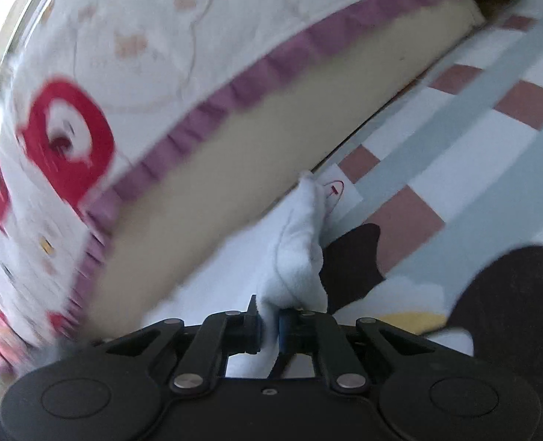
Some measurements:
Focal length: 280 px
Q1. At what distance from the camera does pixel (474,45) appear?
A1. 25.8 cm

Q2. Pixel (193,192) vs pixel (468,73): is the first one farther from the camera?
A2. Yes

Q3. In this picture, how far from the camera is pixel (81,106)?
A3. 31.3 cm

Q4. Pixel (228,141) is how far from the camera?
A4. 36.8 cm

